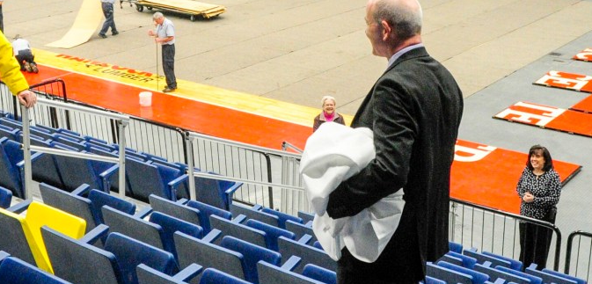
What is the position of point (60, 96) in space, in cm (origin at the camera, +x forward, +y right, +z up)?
(1564, -462, 89)

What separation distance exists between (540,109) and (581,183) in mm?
3576

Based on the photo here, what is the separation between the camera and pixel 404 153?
3195 mm

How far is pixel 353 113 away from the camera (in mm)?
15739

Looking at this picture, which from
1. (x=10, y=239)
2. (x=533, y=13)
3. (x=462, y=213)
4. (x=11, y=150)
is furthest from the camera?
(x=533, y=13)

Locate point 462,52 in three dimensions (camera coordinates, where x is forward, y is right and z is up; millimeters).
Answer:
(19905, 4070, 2201)

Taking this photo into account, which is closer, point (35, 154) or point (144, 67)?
point (35, 154)

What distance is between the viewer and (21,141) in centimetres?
960

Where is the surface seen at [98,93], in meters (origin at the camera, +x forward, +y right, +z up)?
(16.83, -4.16, 1.02)

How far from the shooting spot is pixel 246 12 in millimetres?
24349

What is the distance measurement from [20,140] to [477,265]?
548 centimetres

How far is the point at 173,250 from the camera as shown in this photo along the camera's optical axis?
551 cm

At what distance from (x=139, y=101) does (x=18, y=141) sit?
266 inches

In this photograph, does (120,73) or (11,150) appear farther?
(120,73)

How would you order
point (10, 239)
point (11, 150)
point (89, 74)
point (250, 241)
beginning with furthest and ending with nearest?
point (89, 74) > point (11, 150) > point (250, 241) > point (10, 239)

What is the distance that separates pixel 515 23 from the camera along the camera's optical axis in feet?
74.5

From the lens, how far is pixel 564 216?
37.7ft

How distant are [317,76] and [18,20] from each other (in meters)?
10.2

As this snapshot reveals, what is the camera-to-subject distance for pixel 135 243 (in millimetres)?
4478

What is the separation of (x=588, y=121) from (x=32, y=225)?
12.6 meters

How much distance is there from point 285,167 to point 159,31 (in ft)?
21.3

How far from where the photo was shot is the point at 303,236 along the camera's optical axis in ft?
22.8

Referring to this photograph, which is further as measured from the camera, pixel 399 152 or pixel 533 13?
pixel 533 13
